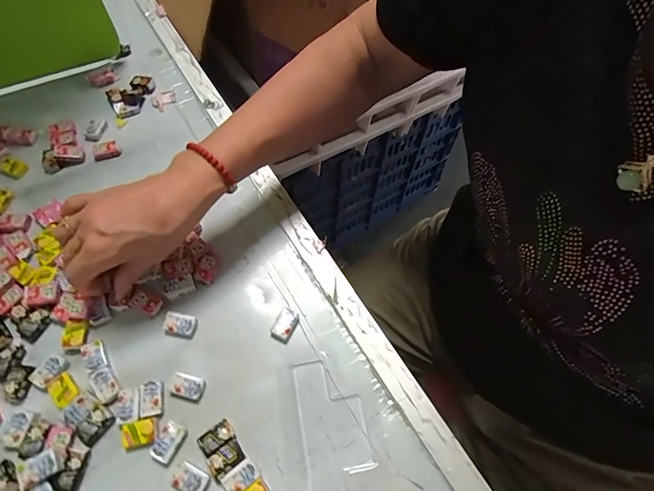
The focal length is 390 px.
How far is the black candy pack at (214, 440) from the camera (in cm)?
29.7
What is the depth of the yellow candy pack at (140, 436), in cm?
29.8
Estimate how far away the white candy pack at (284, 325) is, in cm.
34.3
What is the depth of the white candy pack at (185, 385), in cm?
31.5
